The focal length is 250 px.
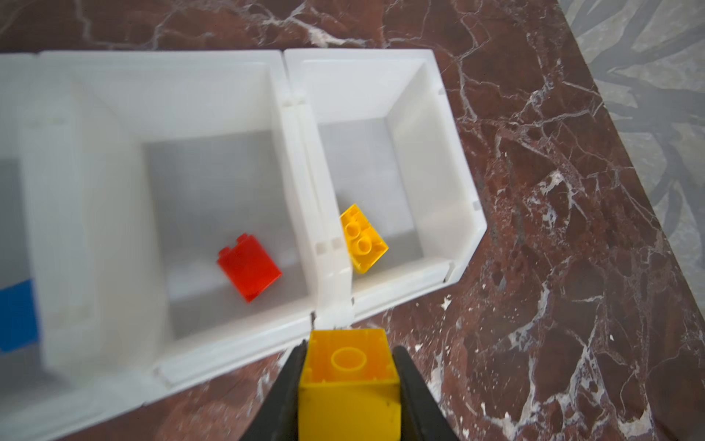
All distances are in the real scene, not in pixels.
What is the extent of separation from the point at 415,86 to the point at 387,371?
0.673 feet

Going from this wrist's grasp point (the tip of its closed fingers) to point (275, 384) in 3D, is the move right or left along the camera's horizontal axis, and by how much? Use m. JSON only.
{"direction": "left", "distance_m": 0.022}

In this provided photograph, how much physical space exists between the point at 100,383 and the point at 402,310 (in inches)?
8.21

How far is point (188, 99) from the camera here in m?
0.167

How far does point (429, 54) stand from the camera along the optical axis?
0.199 m

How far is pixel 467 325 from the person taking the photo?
0.255 metres

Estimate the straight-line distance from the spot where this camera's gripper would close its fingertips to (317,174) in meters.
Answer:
0.099

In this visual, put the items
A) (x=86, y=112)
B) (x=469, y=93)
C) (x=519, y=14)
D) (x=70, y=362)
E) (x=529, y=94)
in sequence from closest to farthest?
(x=70, y=362) → (x=86, y=112) → (x=469, y=93) → (x=529, y=94) → (x=519, y=14)

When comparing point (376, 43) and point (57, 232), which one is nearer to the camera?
point (57, 232)

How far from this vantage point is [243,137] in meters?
0.220

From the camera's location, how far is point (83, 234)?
0.380ft

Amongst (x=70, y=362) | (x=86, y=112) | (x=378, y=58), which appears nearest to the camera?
(x=70, y=362)

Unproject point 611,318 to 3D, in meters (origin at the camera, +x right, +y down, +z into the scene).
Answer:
(0.331, 0.118, 0.315)

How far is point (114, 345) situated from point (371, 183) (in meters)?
0.206

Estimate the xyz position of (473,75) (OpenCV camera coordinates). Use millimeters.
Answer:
(159, -174, 323)

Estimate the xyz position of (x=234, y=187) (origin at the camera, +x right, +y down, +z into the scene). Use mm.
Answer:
(-100, -25, 211)

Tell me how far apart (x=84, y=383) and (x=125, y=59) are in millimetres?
155

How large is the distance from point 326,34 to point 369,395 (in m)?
0.308

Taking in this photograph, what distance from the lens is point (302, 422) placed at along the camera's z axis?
74 millimetres

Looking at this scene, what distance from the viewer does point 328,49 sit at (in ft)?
0.563

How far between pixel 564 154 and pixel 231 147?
42.4 cm

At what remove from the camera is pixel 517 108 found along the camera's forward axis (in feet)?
1.104

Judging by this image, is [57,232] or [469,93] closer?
[57,232]

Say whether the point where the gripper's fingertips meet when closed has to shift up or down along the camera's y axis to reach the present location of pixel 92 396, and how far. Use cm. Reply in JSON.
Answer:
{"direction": "down", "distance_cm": 3.7}

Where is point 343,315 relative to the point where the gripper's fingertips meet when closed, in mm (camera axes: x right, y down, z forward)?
(-5, 13, 83)

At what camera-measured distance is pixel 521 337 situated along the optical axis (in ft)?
0.890

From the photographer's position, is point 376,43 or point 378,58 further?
point 376,43
